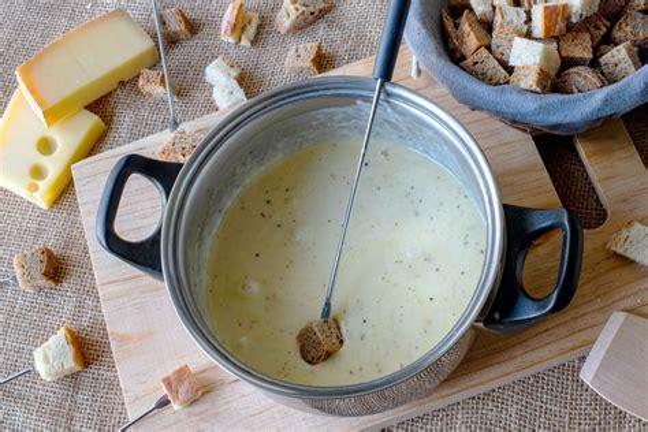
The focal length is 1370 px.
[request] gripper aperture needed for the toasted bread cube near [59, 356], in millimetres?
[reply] approx. 28 millimeters
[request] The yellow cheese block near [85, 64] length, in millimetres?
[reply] approx. 92 millimeters
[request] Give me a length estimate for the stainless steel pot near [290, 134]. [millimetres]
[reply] approx. 264 millimeters
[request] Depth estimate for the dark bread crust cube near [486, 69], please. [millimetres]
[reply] approx. 849 millimeters
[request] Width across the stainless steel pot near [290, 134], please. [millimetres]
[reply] approx. 183 millimeters
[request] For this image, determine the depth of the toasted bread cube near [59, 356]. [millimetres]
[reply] approx. 863 millimeters
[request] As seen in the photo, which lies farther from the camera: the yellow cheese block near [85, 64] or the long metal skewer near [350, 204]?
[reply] the yellow cheese block
